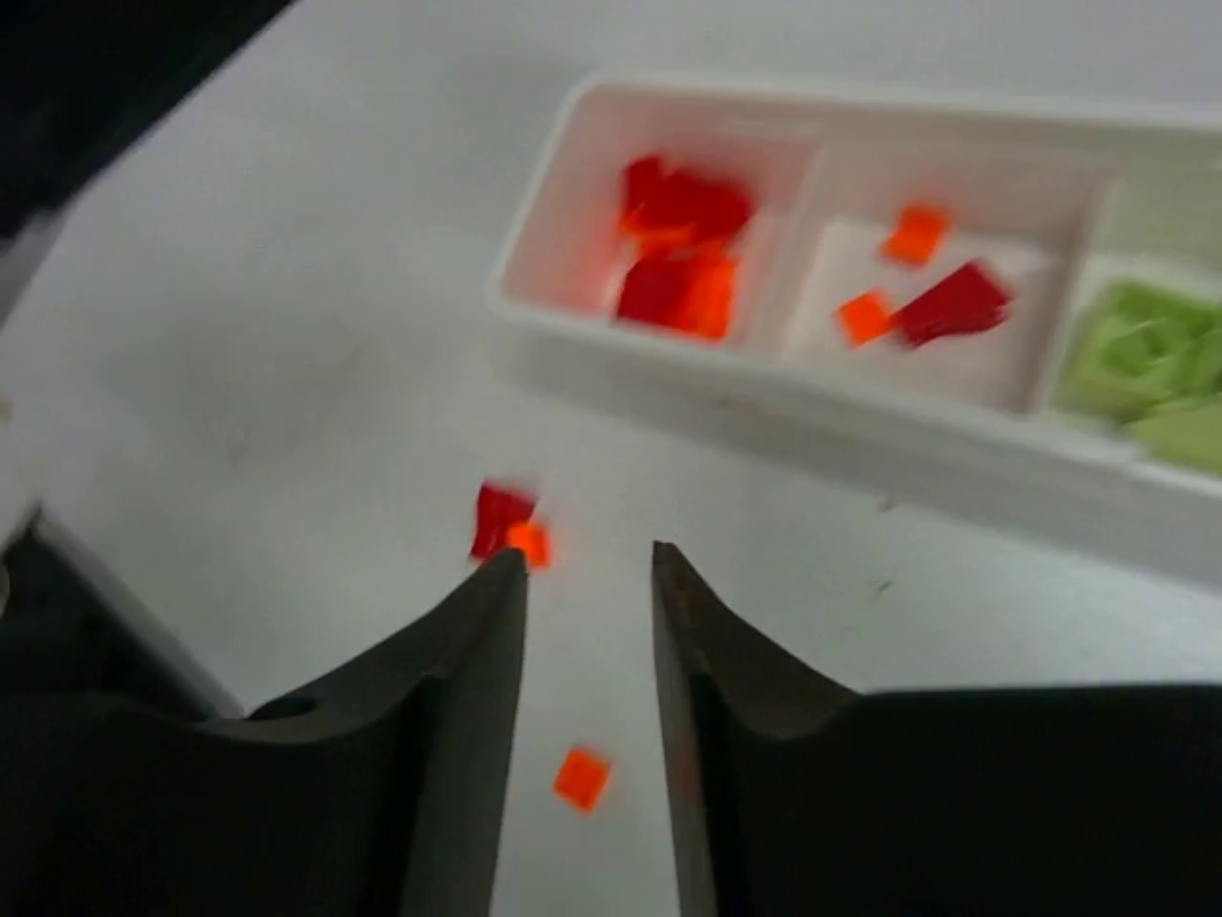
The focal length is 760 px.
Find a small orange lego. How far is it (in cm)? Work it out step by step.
Position in the image: (583, 774)
Edge pixels: (570, 804), (595, 752)
Size in the image = √((595 − 570)² + (804 − 752)²) = 58 px
Physical size ≈ 2.0 cm
Distance = focal length × physical size / size in the image = 760 × 2.0 / 58 = 26.2 cm
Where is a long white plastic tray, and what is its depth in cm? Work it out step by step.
Position in the image: (1075, 199)
Edge pixels: (850, 433), (918, 96)
Size in the image = √((918 − 850)² + (433 − 96)²) = 344 px
Physical size ≈ 10.8 cm
Distance = focal length × physical size / size in the image = 760 × 10.8 / 344 = 23.9 cm
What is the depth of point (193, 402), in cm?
38.5
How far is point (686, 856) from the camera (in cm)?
10.3
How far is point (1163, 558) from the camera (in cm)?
21.8
